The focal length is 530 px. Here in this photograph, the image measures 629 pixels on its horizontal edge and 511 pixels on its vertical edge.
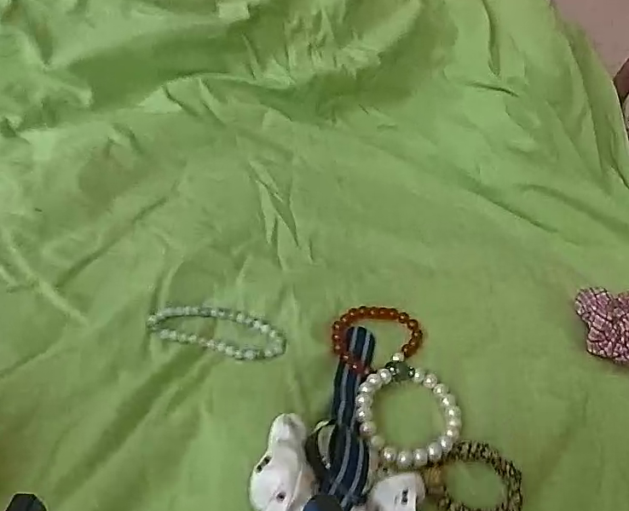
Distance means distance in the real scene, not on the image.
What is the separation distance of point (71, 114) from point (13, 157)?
0.072 metres

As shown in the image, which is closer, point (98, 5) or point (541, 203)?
point (98, 5)

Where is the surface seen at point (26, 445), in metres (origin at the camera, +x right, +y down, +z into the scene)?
(-0.138, 0.090, 0.214)

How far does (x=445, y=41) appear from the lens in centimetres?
54.0

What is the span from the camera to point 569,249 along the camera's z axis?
0.457 meters

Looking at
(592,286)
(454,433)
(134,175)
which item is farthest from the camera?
(592,286)

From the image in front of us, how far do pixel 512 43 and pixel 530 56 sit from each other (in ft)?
0.079

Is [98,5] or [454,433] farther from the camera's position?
[98,5]

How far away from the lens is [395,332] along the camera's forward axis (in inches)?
13.37

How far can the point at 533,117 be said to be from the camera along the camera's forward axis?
1.645 ft

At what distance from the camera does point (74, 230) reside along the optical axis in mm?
337

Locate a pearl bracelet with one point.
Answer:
(407, 418)

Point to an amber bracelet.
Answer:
(382, 322)

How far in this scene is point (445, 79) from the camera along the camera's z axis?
54.0 centimetres

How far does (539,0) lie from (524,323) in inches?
15.83

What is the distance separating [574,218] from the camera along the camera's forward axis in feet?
1.573

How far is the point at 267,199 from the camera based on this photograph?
406 millimetres

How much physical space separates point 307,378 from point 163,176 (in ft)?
0.678

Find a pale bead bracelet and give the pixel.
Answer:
(216, 330)

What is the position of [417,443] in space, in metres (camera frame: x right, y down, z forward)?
(0.061, 0.101, 0.277)

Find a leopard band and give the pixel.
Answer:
(480, 486)
